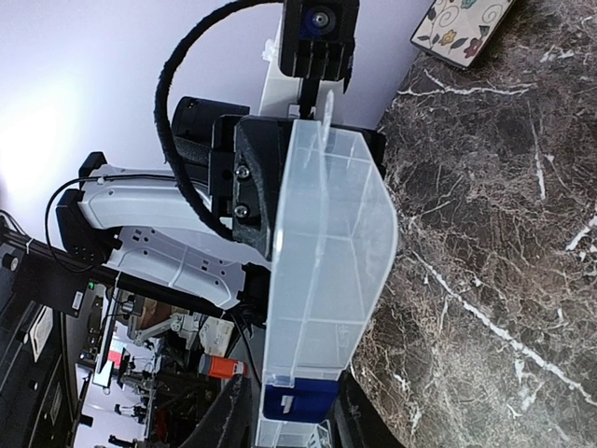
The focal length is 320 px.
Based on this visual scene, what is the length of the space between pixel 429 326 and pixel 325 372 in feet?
0.910

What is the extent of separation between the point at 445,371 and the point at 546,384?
107 millimetres

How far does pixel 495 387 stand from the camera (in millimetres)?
208

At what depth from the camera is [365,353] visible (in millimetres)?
383

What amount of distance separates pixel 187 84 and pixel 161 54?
0.251ft

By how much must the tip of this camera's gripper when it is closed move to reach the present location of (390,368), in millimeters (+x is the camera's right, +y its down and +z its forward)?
(116, 113, 238)

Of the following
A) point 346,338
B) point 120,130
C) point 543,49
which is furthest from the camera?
point 120,130

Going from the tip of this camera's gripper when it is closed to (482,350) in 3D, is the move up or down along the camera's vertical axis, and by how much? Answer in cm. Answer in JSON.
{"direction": "down", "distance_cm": 6.1}

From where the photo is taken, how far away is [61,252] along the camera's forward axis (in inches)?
25.51

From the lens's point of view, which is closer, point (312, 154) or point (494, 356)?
point (312, 154)

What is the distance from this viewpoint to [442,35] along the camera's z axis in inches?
16.12

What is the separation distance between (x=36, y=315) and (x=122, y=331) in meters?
2.327

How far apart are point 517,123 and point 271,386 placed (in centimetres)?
34.4

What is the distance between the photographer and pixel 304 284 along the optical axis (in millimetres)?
61

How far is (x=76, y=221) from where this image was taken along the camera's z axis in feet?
0.993

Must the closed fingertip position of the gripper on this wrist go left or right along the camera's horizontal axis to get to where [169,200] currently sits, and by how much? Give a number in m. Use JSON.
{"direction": "left", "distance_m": 0.119}

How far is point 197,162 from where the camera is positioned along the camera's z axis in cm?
25.0

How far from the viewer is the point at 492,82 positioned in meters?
0.312

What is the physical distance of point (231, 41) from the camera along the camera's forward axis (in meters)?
0.497

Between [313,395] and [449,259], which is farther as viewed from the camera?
[449,259]

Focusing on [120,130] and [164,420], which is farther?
[164,420]

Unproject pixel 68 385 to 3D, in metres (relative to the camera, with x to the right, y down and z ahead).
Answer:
(-4.437, 3.212, 4.800)

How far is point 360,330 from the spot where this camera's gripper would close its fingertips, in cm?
4.2

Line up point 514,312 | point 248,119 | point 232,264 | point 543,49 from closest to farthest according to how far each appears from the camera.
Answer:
point 248,119, point 514,312, point 543,49, point 232,264

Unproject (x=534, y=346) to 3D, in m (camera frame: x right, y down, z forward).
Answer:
(0.196, 0.097, 0.191)

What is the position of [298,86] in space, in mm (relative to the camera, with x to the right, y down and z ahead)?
(5, -77, 167)

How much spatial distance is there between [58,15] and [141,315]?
84.4 centimetres
